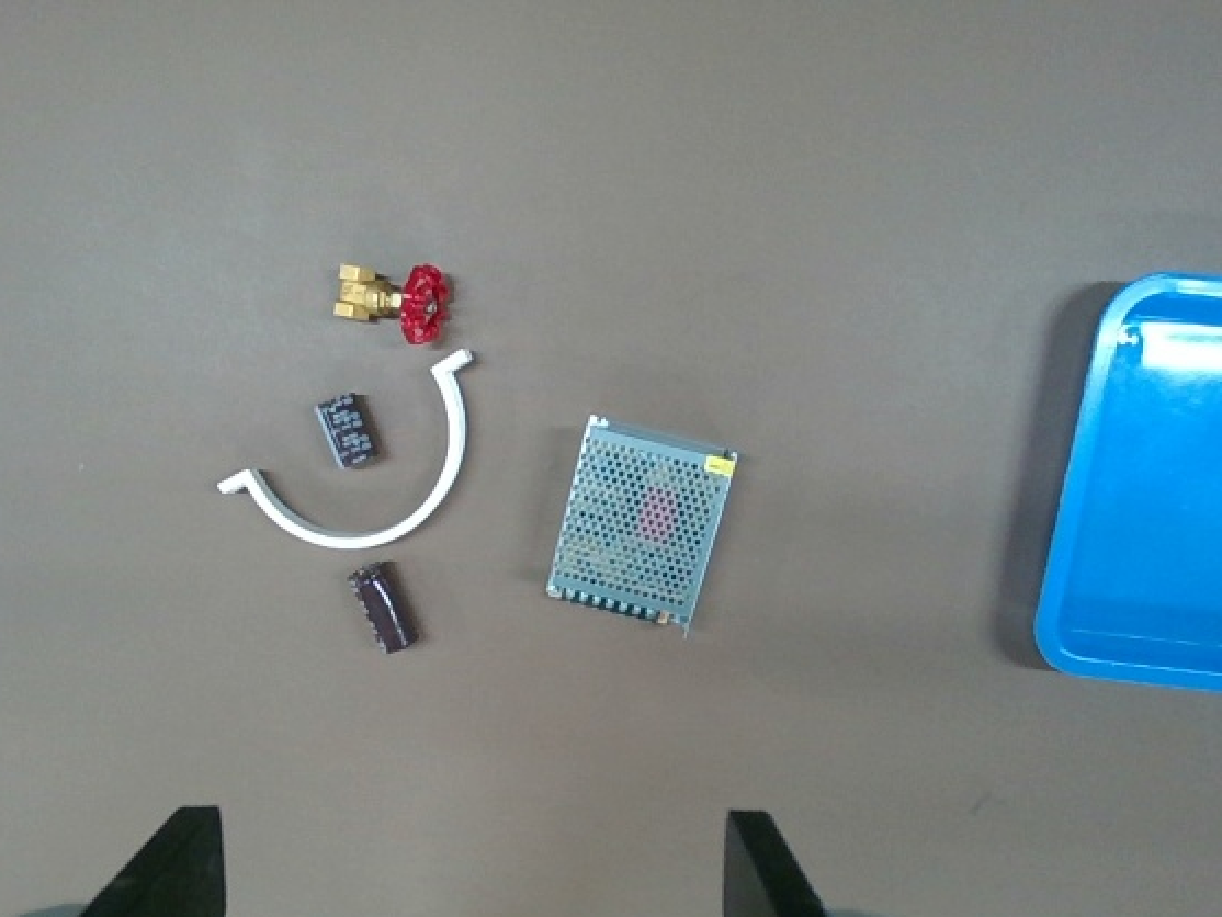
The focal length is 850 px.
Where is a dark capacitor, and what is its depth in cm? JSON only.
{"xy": [385, 610], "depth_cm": 60.0}
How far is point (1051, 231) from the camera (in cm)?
55.0
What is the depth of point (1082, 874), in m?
0.626
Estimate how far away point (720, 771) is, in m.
0.630
